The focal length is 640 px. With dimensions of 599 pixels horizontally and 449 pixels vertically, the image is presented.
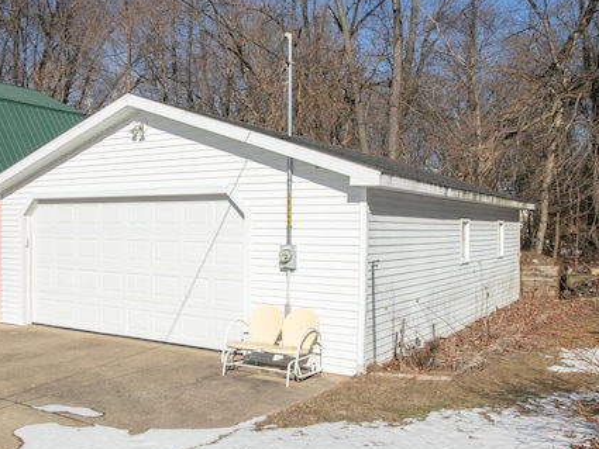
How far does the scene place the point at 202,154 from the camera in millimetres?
8828

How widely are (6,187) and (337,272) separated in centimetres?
682

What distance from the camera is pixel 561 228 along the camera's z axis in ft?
64.3

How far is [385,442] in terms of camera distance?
526 cm

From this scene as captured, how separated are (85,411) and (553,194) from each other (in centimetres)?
1668

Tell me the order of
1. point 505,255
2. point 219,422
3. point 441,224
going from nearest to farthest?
point 219,422 → point 441,224 → point 505,255

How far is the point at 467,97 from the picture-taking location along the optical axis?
70.2 feet

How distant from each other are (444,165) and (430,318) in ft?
38.8

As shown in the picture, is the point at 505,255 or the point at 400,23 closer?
the point at 505,255

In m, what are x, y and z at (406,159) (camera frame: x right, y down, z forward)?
(3.88, -2.35, 23.22)

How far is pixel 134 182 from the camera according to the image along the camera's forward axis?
9593 mm

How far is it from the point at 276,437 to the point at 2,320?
7.95 m

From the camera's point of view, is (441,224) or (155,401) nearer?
(155,401)

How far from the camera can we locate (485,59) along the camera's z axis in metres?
19.9

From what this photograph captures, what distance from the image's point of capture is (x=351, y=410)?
617 centimetres

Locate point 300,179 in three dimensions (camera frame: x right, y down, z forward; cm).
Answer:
(2, -56, 794)

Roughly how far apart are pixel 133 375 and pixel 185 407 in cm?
154

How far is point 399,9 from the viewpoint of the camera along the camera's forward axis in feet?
66.5

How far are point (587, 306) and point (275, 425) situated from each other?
10.1 meters

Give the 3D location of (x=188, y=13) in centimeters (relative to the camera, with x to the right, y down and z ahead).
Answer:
(-379, -719, 2147)

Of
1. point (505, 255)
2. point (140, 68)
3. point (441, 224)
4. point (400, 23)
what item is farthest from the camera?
point (140, 68)

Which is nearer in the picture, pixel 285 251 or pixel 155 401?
pixel 155 401

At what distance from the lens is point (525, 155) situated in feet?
64.0
